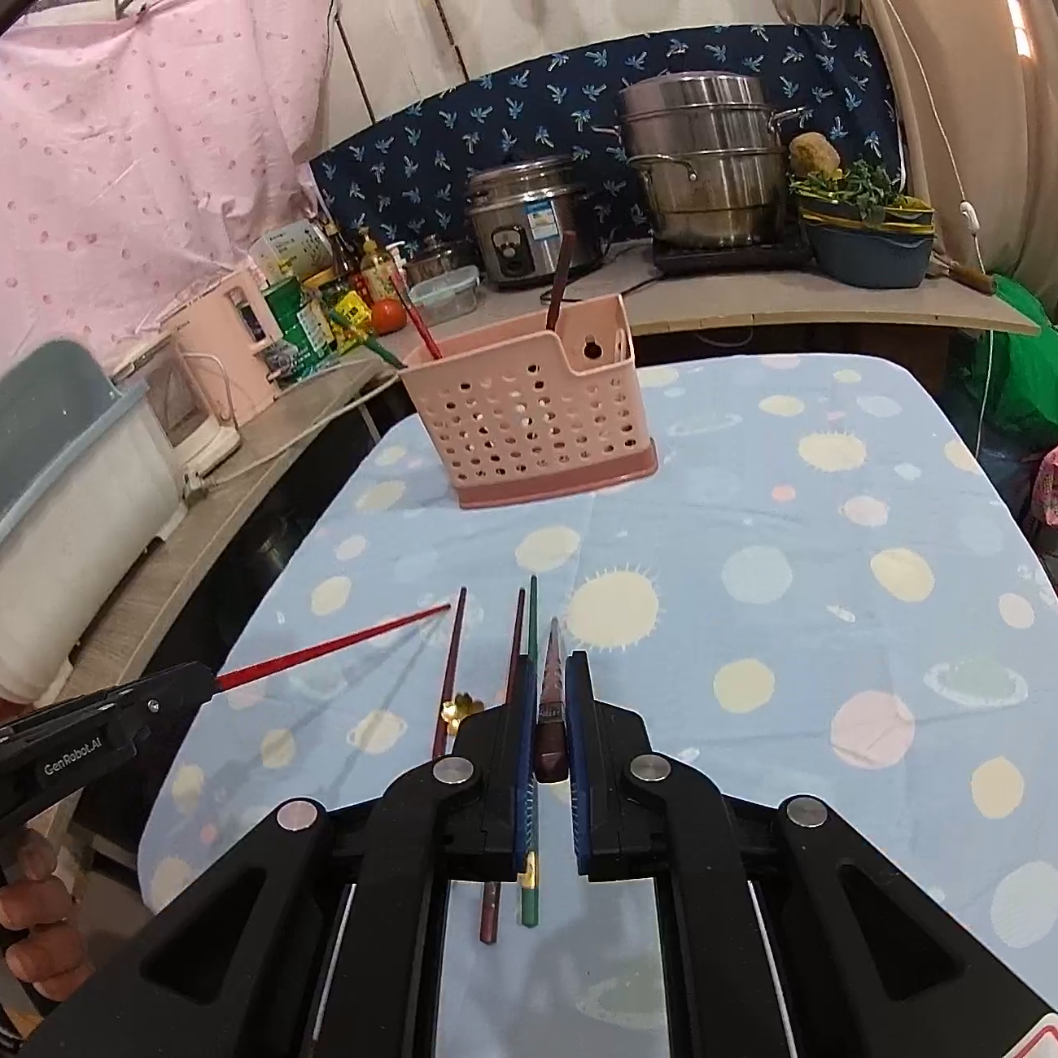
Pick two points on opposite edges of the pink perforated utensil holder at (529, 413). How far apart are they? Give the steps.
Physical size ≈ 15.9 cm
Edge pixels: (507, 320), (552, 497)
Size in pixels = sqrt((552 - 507)^2 + (497 - 320)^2) = 183 px
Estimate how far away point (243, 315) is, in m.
0.671
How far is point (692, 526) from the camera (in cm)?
36.0
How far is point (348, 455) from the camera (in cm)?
80.7
